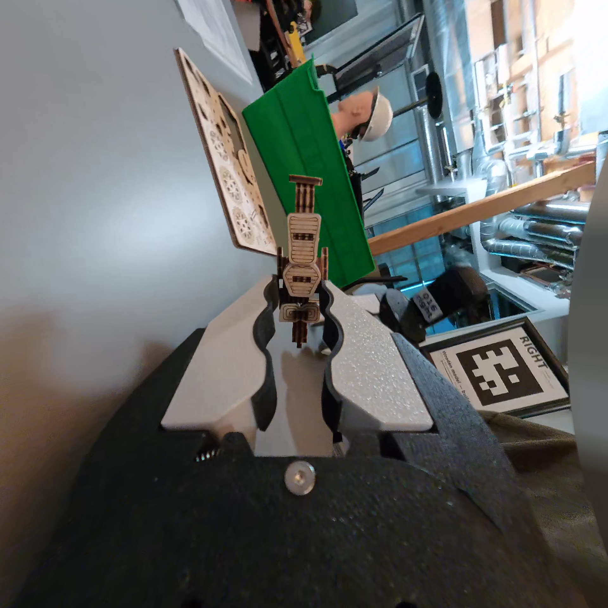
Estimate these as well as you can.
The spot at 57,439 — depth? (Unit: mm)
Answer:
Looking through the camera, the spot at 57,439 is about 71 mm away.
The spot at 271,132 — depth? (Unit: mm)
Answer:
Looking through the camera, the spot at 271,132 is about 331 mm away.
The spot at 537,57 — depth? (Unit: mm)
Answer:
Looking through the camera, the spot at 537,57 is about 2648 mm away.
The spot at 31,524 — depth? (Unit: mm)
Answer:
Looking through the camera, the spot at 31,524 is about 62 mm away.
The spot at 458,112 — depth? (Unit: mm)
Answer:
Looking through the camera, the spot at 458,112 is about 4086 mm away.
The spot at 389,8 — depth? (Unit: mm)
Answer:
Looking through the camera, the spot at 389,8 is about 4814 mm away.
